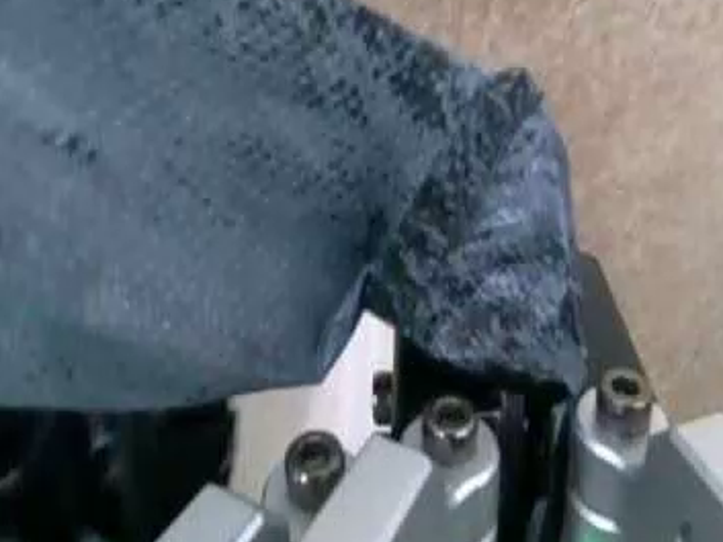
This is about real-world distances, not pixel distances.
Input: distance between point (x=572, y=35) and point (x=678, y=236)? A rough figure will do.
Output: 12 cm
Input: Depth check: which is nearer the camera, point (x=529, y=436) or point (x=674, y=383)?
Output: point (x=529, y=436)
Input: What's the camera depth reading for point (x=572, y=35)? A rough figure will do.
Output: 40 cm
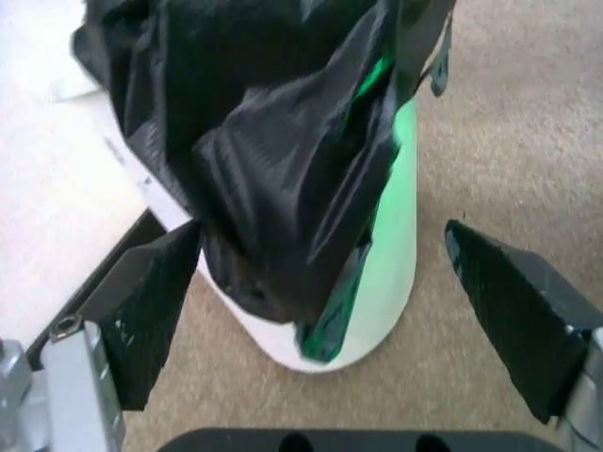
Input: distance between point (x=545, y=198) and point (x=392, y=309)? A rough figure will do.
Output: 21 cm
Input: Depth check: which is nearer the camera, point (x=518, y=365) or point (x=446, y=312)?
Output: point (x=518, y=365)
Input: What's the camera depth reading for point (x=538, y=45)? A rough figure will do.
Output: 46 cm
